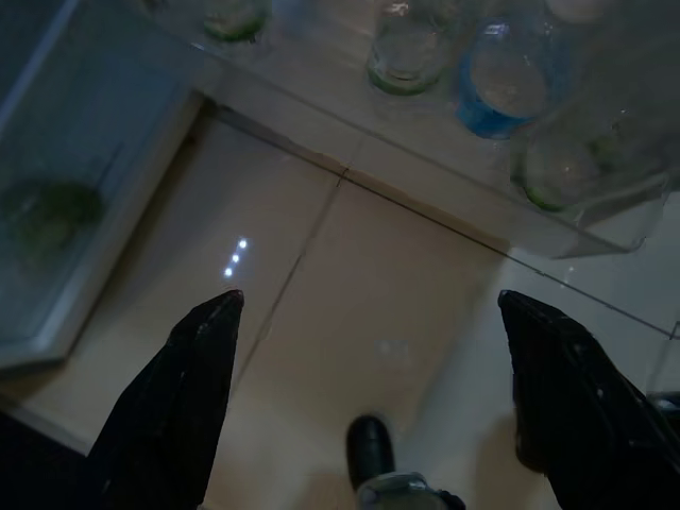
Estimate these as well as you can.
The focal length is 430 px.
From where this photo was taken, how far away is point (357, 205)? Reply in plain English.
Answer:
Maybe 27.2 inches.
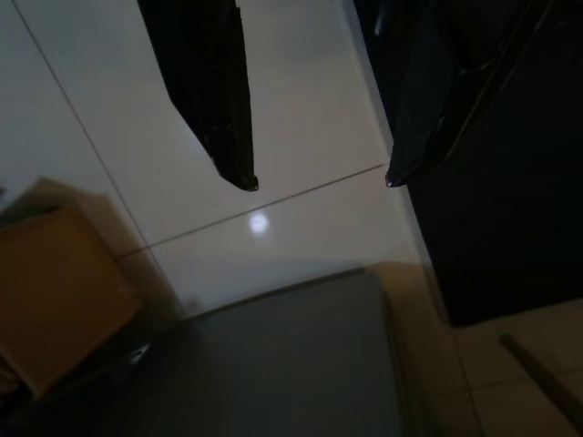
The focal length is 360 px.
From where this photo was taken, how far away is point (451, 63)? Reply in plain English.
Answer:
Maybe 2.6 inches.
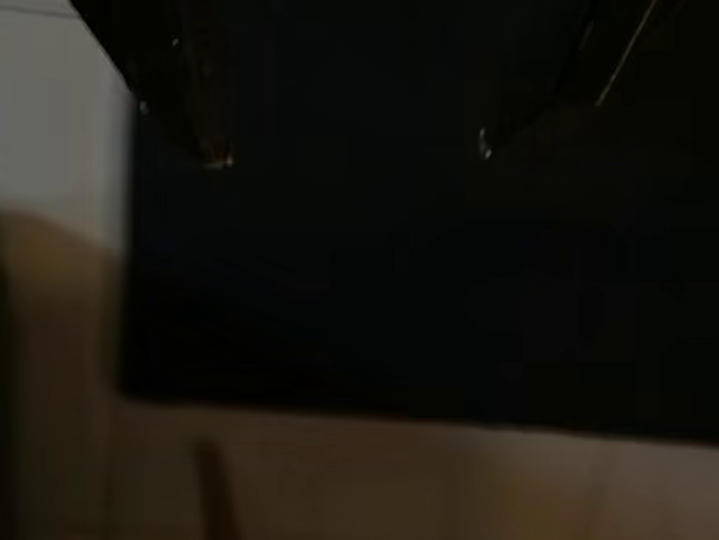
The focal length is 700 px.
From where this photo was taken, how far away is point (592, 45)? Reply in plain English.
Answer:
Maybe 3.1 inches.
